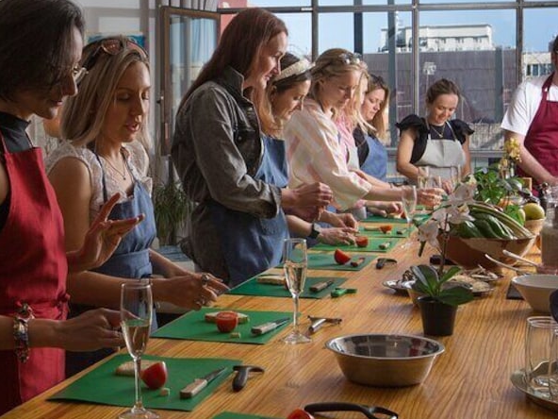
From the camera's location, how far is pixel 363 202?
4.93 meters

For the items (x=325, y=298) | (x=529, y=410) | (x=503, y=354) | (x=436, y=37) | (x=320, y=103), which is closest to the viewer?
(x=529, y=410)

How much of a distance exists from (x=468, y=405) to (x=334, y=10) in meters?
8.17

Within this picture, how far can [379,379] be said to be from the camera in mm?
1752

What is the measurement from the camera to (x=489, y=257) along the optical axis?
306cm

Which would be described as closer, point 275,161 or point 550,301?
point 550,301

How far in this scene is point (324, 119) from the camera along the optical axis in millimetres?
4415

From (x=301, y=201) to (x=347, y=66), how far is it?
1.24m

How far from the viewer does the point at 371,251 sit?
3618 mm

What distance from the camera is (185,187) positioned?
353 cm

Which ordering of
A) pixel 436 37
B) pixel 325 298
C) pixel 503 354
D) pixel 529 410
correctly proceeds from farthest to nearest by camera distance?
pixel 436 37 > pixel 325 298 > pixel 503 354 > pixel 529 410

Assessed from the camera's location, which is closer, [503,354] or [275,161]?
[503,354]

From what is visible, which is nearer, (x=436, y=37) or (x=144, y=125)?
(x=144, y=125)

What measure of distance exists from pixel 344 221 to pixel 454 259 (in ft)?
2.89

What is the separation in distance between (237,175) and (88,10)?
21.0 ft

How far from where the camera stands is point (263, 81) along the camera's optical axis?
3.57 meters

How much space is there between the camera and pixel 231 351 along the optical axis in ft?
6.75

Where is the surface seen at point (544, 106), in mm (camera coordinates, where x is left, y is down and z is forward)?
(-1757, -683, 6510)

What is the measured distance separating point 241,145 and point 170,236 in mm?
5772

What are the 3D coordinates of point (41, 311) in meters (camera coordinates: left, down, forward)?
(0.49, 0.21, 2.03)

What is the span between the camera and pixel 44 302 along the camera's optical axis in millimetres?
2039

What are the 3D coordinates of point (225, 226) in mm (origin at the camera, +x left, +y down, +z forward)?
(192, 59, 3523)

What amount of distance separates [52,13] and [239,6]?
8114 millimetres
